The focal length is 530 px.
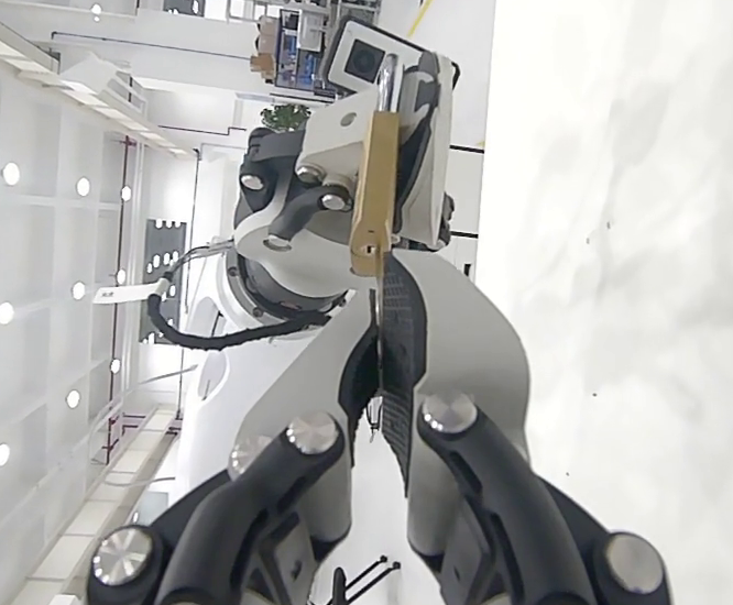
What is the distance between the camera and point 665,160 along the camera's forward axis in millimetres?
286

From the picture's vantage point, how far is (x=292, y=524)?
98 millimetres

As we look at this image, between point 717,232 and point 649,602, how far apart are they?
0.225m

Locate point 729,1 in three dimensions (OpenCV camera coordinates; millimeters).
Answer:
(174, -143, 240)

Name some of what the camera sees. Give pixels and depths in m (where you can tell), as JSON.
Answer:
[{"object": "key", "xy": [376, 310], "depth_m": 0.143}, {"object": "lock", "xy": [376, 194]}]

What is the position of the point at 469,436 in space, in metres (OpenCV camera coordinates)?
(0.021, 0.025, 0.100)

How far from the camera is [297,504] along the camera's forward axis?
97 mm

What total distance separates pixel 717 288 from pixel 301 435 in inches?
9.38

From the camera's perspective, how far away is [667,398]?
28.4 cm

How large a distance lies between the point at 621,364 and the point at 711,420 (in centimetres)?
7.1

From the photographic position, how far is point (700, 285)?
0.862 feet

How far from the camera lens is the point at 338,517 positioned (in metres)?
0.109

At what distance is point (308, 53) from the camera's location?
5.619 m

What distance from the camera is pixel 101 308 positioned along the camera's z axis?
6.580 meters
